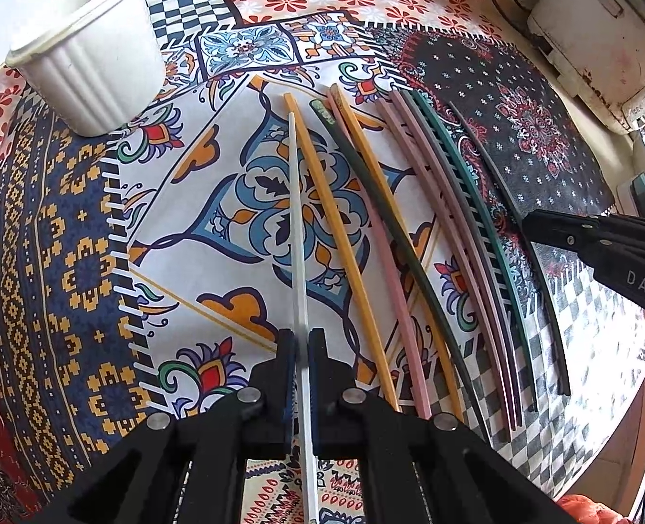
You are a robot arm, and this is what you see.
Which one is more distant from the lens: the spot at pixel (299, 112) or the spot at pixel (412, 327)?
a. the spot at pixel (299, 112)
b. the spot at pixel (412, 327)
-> a
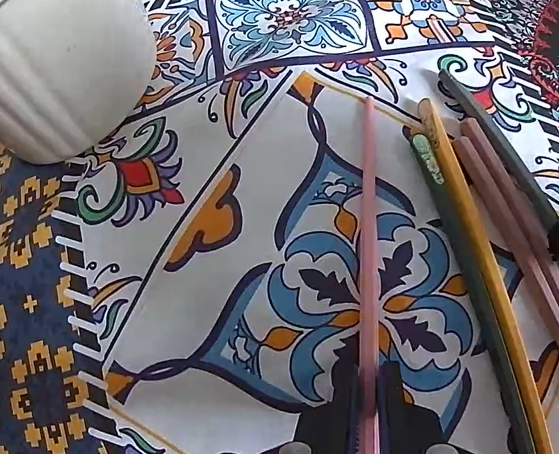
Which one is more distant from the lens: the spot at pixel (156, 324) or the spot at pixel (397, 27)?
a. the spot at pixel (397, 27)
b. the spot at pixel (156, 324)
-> a
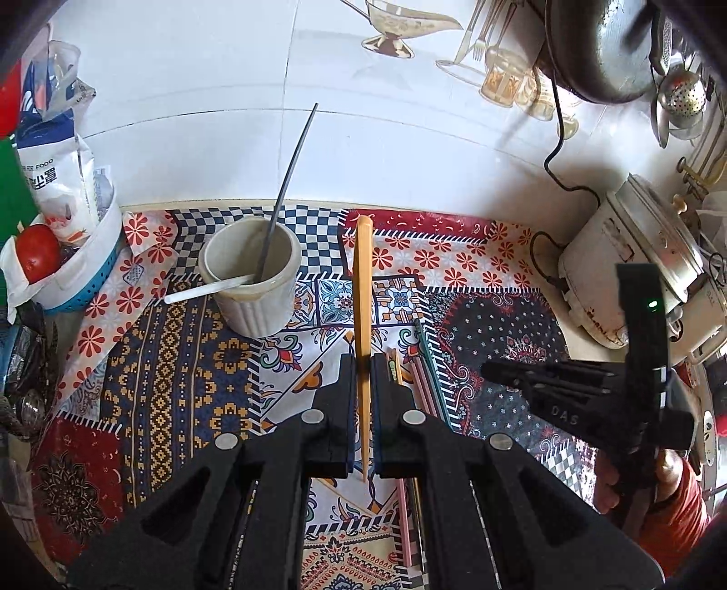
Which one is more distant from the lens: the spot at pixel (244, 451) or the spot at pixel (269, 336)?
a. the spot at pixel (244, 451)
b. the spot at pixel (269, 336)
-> b
